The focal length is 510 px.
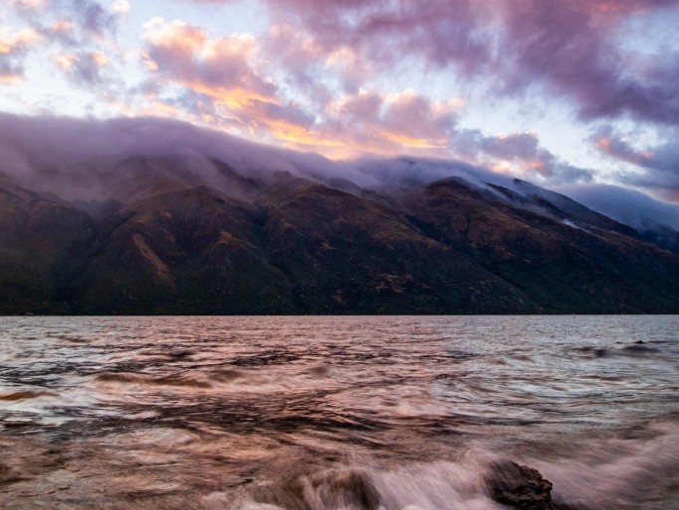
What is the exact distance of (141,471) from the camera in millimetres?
12456

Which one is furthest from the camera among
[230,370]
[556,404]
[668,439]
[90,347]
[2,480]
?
[90,347]

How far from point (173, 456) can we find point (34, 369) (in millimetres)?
27822

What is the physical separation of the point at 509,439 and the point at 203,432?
10.2 metres

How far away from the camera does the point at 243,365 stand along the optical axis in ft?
129

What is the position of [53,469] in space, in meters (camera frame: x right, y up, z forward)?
(-7.05, -5.29, 12.37)

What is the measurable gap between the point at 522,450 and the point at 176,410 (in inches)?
549

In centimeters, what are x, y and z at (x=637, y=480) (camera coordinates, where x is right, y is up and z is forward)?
(788, -598, 1344)

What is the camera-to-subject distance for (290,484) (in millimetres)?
11522

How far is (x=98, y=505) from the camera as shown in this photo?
9981mm

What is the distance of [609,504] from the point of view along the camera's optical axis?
11.6 meters

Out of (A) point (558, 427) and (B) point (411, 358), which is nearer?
(A) point (558, 427)

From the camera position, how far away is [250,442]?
1570 centimetres

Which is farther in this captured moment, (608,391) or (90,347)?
(90,347)

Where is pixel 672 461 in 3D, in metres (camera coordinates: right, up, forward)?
(10.03, -6.25, 15.33)

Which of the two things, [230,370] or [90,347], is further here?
[90,347]

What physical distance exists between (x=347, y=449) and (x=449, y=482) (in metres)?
3.60

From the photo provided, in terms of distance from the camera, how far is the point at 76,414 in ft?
66.1

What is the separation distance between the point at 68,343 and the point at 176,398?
5127cm

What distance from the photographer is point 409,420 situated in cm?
1975

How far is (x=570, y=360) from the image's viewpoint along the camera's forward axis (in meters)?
49.3

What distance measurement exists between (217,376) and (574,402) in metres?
20.7

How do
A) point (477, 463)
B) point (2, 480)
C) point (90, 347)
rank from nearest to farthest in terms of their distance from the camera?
1. point (2, 480)
2. point (477, 463)
3. point (90, 347)
